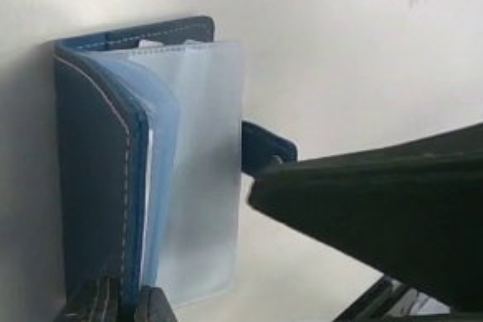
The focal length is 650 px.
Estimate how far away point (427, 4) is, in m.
0.42
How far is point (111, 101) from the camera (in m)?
0.14
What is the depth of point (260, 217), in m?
0.32
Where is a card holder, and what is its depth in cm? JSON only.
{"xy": [154, 141], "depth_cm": 12.7}
